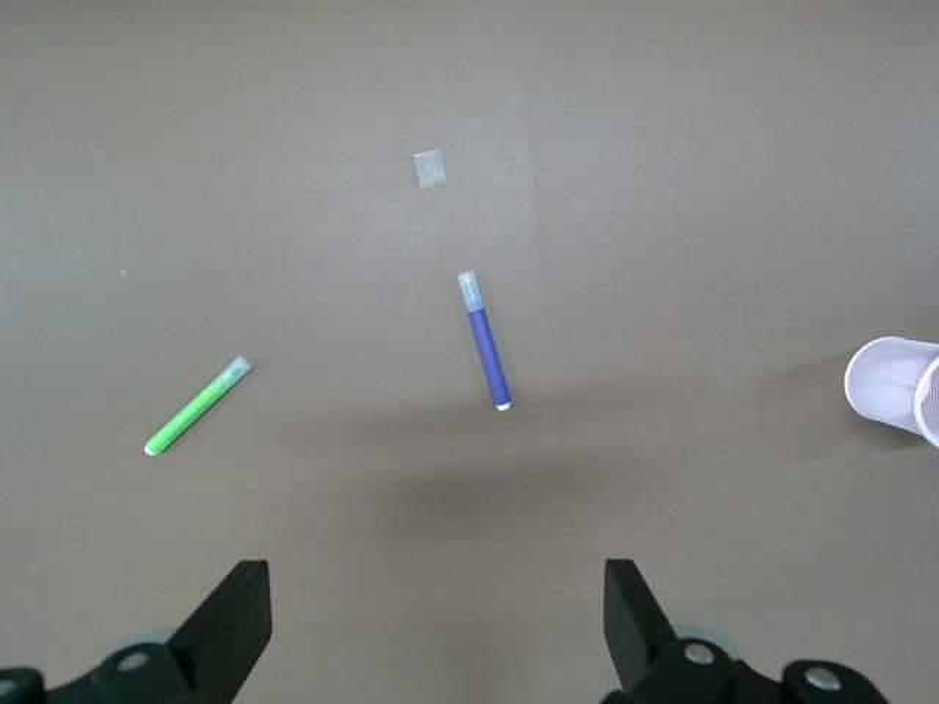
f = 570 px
- Project the centers of the purple pen at [487, 341] and the green pen at [197, 405] onto the image's horizontal axis. Which end of the resulting interval, right or left, comes from the purple pen at [487, 341]?
- right
- Project the centers of the purple pen at [487, 341] and the green pen at [197, 405] onto the image's horizontal axis. Which end of the resulting interval, left or right, comes from the purple pen at [487, 341]?
- right
